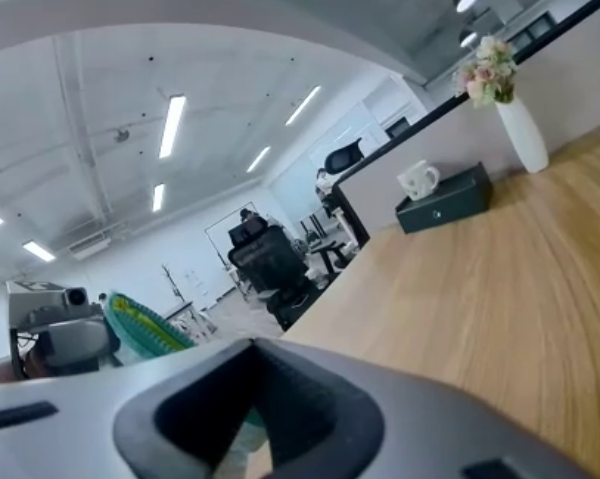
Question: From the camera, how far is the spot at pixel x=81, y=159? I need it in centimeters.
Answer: 228.1 centimeters

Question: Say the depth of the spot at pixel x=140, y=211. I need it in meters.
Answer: 4.600 meters

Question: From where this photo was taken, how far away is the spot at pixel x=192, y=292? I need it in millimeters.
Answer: 4786 millimeters

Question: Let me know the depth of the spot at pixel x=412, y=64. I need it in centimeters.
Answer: 375.8 centimeters

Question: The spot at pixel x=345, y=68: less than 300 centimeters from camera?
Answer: no

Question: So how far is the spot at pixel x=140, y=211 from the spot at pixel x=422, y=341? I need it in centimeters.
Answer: 601.0 centimeters

